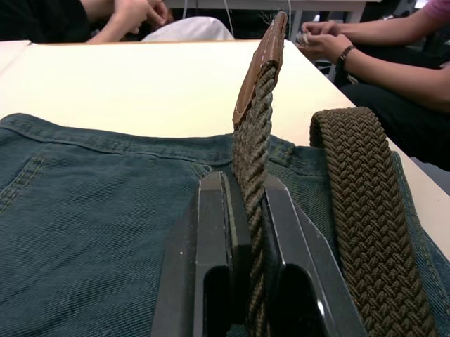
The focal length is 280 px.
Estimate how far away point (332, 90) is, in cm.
33.7
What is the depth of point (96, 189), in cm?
17.4
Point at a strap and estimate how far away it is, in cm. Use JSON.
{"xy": [382, 276], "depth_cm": 10.6}
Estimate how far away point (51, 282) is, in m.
0.13
